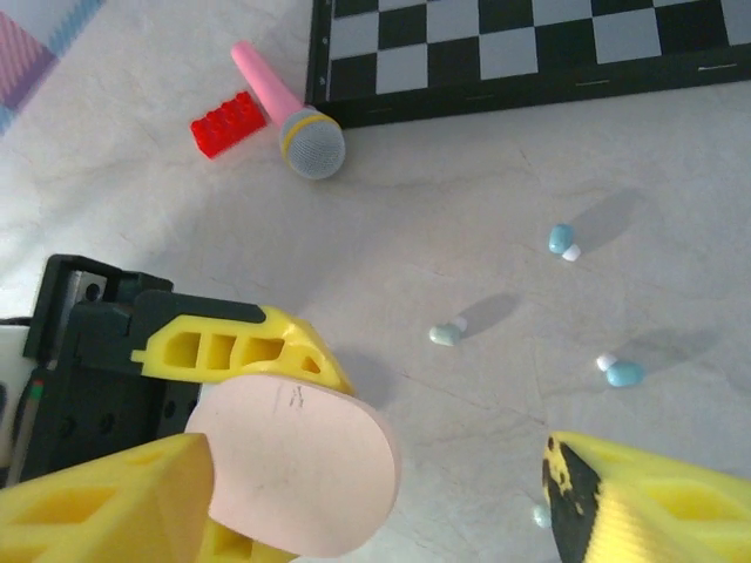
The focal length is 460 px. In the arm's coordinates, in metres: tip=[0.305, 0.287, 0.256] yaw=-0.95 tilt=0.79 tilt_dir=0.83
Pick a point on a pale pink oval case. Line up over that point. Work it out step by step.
Pale pink oval case: pixel (306, 456)
Where the gripper would land: (395, 451)
Offset right in the image: about -0.023 m
Offset up in the image: about -0.002 m
Image right, in the arm's axes = (cos(yaw), sin(yaw)) = (cos(-0.95), sin(-0.95)) = (0.582, -0.813)
Image up, in the arm's axes = (-sin(yaw), cos(yaw)) = (0.813, 0.582)
Move = offset right * image right + offset up * image up = -0.023 * (0.582, -0.813) + (-0.002) * (0.813, 0.582) = (-0.015, 0.018) m
Goal = tip + move = (0.305, 0.287) + (-0.015, 0.018) = (0.290, 0.305) m
Distance to move = sqrt((-0.015)^2 + 0.018^2) = 0.023 m
Lined up already (within 0.02 m)? 0.023 >= 0.02, so no
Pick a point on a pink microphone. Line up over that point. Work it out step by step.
Pink microphone: pixel (311, 140)
Where the gripper would land: (395, 451)
Offset right in the image: about -0.090 m
Offset up in the image: about 0.218 m
Image right, in the arm's axes = (cos(yaw), sin(yaw)) = (cos(-0.95), sin(-0.95)) = (0.582, -0.813)
Image up, in the arm's axes = (-sin(yaw), cos(yaw)) = (0.813, 0.582)
Move = offset right * image right + offset up * image up = -0.090 * (0.582, -0.813) + 0.218 * (0.813, 0.582) = (0.125, 0.200) m
Goal = tip + move = (0.305, 0.287) + (0.125, 0.200) = (0.430, 0.487) m
Distance to move = sqrt(0.125^2 + 0.200^2) = 0.236 m
Lined up already (within 0.02 m)? 0.236 >= 0.02, so no
